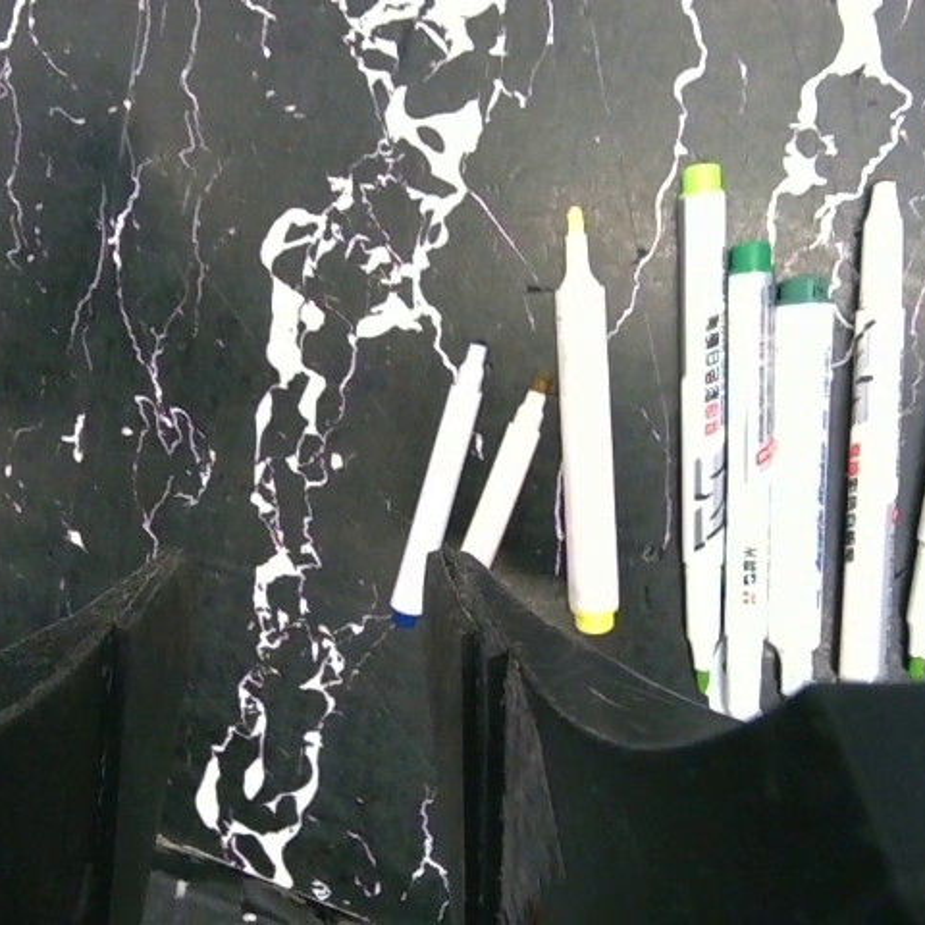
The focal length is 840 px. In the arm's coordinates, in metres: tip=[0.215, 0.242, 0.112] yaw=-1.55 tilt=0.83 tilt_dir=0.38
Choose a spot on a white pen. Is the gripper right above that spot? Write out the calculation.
White pen: pixel (451, 444)
Spot straight below the gripper: (434, 495)
Gap right in the picture ≈ 0.004 m
Gap up in the picture ≈ 0.015 m
Picture right, in the arm's axes = (cos(yaw), sin(yaw)) = (cos(-1.55), sin(-1.55)) = (0.021, -1.000)
Picture up, in the arm's axes = (-sin(yaw), cos(yaw)) = (1.000, 0.021)
Move = gap right × picture right + gap up × picture up = 0.004 × (0.021, -1.000) + 0.015 × (1.000, 0.021) = (0.015, -0.004) m
New position = tip + move = (0.215, 0.242) + (0.015, -0.004) = (0.230, 0.238) m
Distance to move = √(0.015² + (-0.004)²) = 0.016 m
Lined up (within 0.02 m)? 0.016 < 0.02, so yes
